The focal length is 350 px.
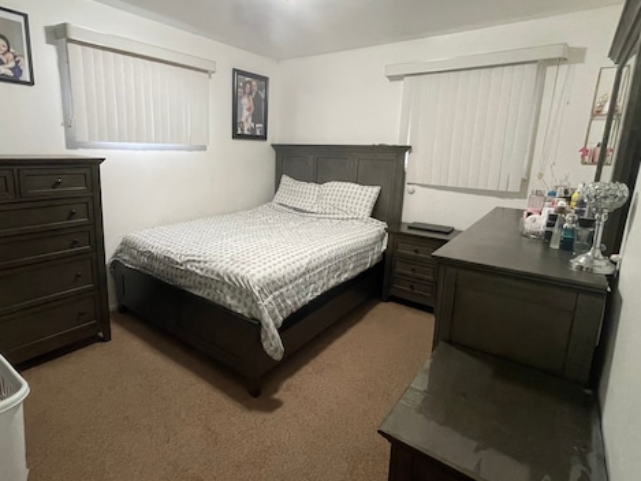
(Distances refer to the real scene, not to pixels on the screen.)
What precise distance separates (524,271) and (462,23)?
2424mm

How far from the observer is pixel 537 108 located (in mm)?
2840

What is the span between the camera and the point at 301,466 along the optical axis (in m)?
1.58

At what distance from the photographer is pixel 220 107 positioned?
10.9 feet

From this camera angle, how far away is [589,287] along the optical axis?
46.0 inches

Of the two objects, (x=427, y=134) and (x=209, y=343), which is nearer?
(x=209, y=343)

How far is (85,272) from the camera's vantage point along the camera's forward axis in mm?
2120

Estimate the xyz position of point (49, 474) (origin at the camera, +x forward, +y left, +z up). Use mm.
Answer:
(1387, 1131, -970)

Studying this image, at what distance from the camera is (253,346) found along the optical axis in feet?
6.16

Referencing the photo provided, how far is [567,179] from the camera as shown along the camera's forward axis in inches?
113

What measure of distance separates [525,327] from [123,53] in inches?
117

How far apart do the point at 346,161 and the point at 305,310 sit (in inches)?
74.0

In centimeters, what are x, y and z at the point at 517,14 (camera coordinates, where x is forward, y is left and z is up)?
(263, -141, 166)

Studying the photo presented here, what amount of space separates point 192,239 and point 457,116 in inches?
95.9

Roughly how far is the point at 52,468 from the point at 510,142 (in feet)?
11.5

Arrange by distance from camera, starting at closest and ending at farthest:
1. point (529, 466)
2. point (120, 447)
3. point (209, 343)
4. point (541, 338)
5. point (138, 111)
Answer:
point (529, 466), point (541, 338), point (120, 447), point (209, 343), point (138, 111)

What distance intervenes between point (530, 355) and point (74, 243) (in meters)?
2.39

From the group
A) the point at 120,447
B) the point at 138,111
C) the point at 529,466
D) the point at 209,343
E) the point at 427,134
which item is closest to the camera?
the point at 529,466

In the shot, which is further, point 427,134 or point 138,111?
point 427,134

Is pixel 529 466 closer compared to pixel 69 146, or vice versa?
pixel 529 466

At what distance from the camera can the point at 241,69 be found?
3457 millimetres

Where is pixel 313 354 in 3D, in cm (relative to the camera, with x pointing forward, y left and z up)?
(240, 7, -75)

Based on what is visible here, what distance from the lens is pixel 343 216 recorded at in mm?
3371
